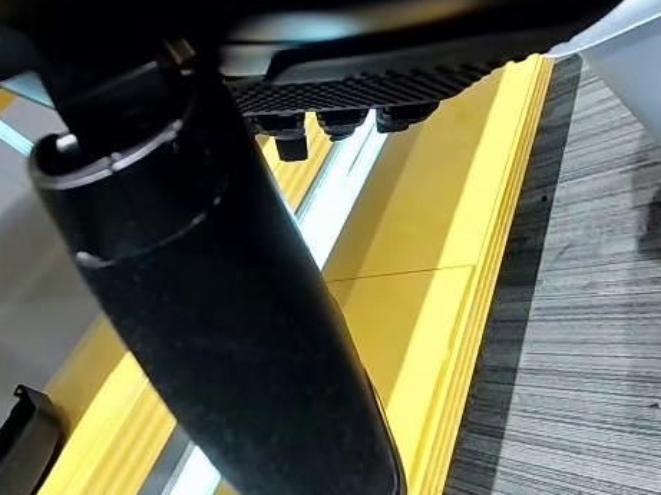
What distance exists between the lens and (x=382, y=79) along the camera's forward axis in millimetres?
75

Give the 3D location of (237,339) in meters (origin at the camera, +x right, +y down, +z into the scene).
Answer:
(-0.016, 0.015, 0.072)

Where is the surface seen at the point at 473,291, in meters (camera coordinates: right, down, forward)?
(0.219, 0.067, 0.698)

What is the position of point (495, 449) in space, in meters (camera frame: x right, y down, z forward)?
(0.259, 0.320, 0.736)

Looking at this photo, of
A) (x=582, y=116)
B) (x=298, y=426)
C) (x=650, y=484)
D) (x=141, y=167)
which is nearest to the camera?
(x=141, y=167)

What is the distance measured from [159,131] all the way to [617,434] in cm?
76.2

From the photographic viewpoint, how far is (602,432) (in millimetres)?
653

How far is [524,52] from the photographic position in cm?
6.7

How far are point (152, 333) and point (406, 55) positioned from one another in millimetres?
60

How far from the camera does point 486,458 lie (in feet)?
2.42

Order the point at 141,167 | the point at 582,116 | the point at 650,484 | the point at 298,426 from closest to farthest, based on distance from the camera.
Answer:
the point at 141,167 → the point at 298,426 → the point at 650,484 → the point at 582,116

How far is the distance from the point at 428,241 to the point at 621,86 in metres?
0.40

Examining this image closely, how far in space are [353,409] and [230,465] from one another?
0.087 feet

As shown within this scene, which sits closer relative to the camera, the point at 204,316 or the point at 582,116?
the point at 204,316

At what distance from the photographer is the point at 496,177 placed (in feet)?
2.63

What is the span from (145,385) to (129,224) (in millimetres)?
395

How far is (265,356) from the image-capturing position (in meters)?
0.07

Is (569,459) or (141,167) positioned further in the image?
(569,459)

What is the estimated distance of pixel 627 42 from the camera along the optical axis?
0.42 metres

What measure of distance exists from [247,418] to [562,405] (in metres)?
0.76

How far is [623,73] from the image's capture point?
445 millimetres

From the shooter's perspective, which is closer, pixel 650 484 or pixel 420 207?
pixel 650 484

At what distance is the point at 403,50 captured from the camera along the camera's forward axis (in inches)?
2.52
